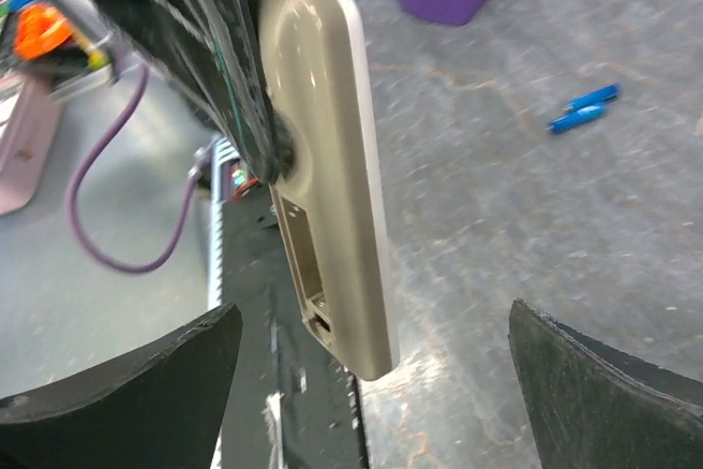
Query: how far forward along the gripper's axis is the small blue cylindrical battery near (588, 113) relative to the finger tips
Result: 0.241 m or so.
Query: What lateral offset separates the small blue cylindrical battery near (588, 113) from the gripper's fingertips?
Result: Roughly 0.171 m right.
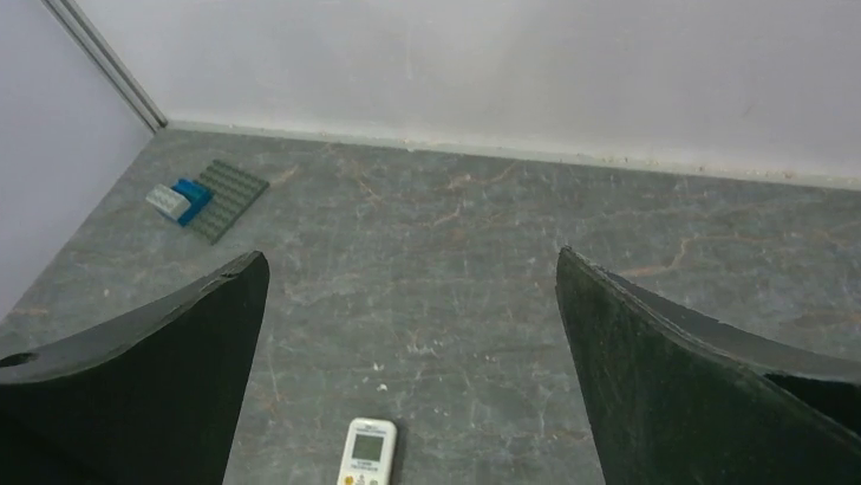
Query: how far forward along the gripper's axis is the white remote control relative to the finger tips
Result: 0.036 m or so.
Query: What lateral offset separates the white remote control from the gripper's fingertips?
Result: Roughly 0.045 m left.
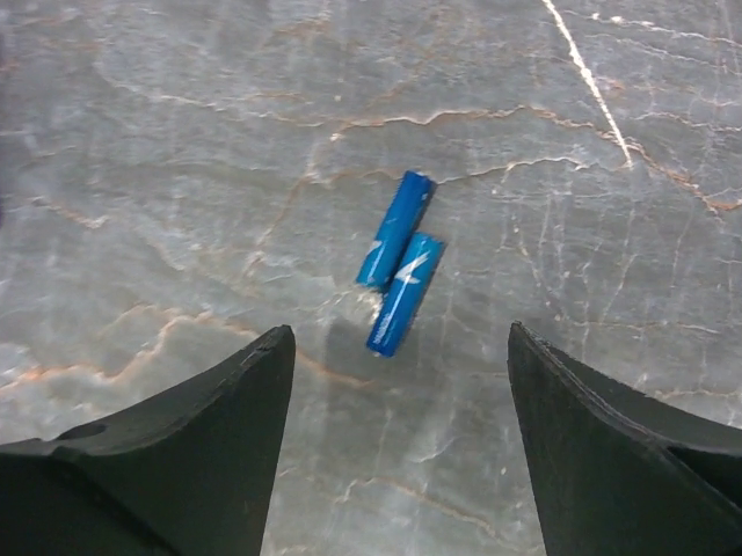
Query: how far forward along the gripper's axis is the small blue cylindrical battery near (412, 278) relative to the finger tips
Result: 0.024 m or so.
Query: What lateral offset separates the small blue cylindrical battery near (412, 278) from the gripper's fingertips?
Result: Roughly 0.004 m right.
